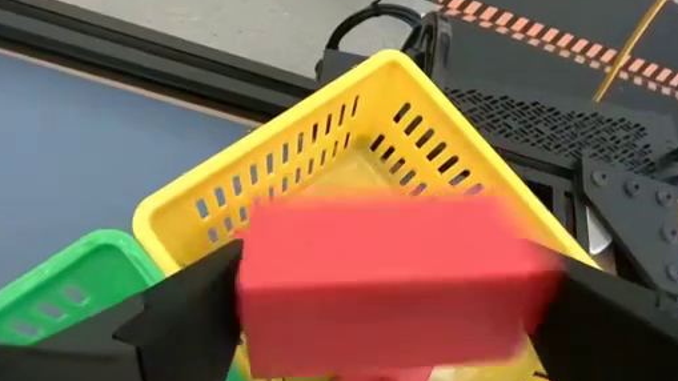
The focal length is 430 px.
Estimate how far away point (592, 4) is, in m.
1.715
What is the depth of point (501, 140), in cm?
21.7
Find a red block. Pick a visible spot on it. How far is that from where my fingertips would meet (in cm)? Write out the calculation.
Where the fingertips would meet: pixel (379, 256), depth ≈ 10.9 cm
Red block: pixel (390, 281), depth ≈ 8.0 cm
Forward = object depth − fingertip depth = 8.0 − 10.9 = -2.9 cm
Right of the fingertips ≈ -0.1 cm
Down from the fingertips ≈ 0.0 cm
Total distance = √(forward² + right² + down²) = √((-2.9)² + (-0.1)² + 0.0²) = 2.9 cm
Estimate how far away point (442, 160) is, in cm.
16.9
